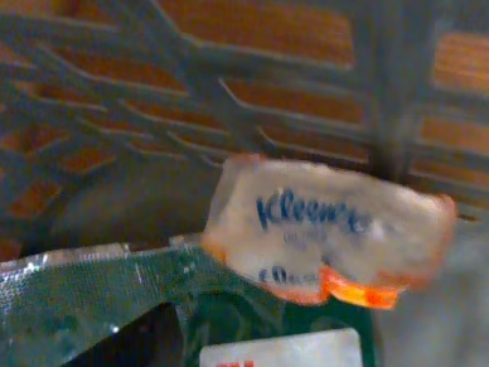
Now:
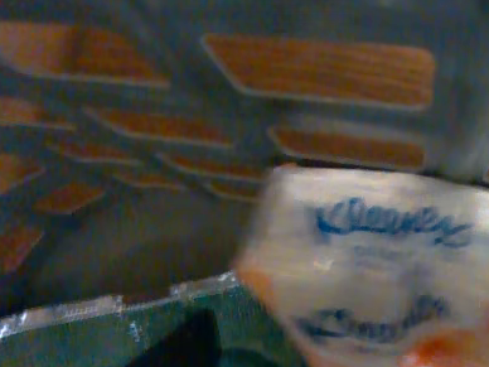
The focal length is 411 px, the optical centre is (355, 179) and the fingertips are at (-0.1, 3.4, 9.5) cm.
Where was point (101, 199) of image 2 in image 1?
[113, 162]
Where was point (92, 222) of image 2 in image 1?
[104, 180]
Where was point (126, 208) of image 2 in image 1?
[134, 171]
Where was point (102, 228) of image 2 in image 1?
[112, 186]
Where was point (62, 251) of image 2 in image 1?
[76, 204]
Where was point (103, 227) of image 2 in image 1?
[113, 185]
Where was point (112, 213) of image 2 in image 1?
[122, 174]
